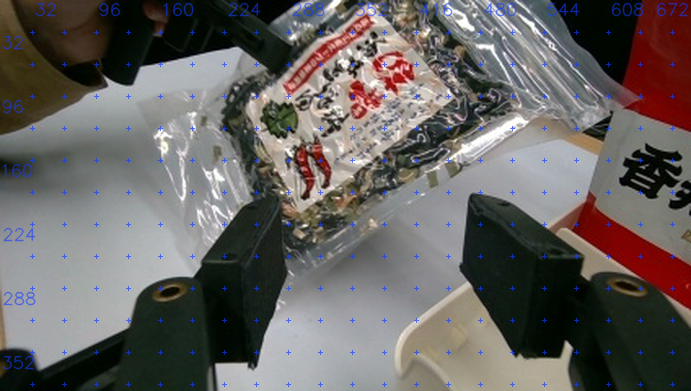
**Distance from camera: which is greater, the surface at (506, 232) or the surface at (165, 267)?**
the surface at (165, 267)

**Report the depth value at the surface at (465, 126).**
0.205 m

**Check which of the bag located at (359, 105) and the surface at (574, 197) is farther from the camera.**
the surface at (574, 197)

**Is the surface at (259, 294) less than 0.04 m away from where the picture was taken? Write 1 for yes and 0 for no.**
0

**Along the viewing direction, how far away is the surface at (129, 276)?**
0.251 m

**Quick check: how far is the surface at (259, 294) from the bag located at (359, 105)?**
0.177 m

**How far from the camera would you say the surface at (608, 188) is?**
0.214 m

